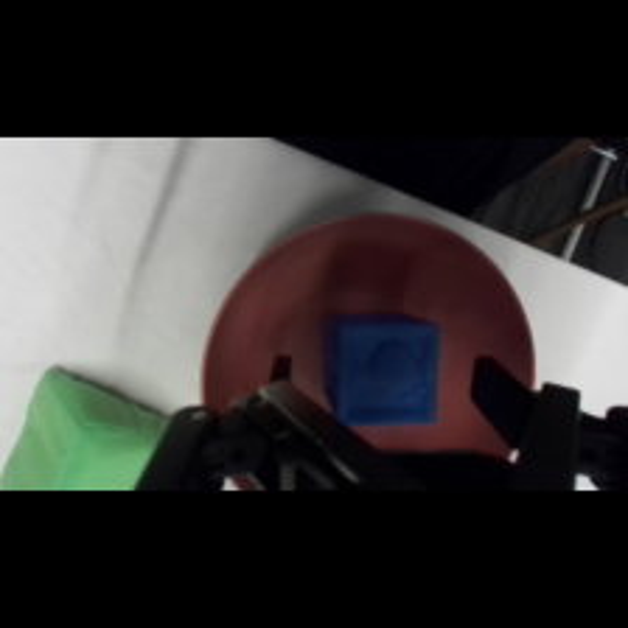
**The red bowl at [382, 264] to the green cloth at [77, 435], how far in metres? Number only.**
0.194

